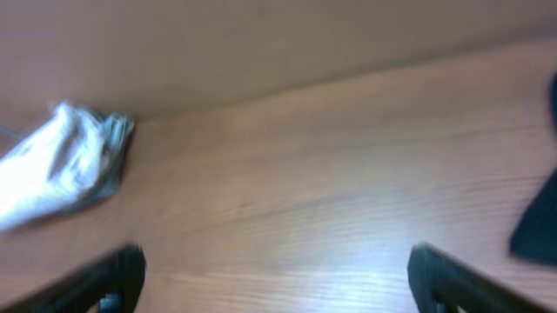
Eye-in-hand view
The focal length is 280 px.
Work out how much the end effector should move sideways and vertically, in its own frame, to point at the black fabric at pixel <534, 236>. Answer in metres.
Go 0.316 m right and 0.162 m down.

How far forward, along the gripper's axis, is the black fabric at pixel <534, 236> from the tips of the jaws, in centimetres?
Approximately 20.2 cm.

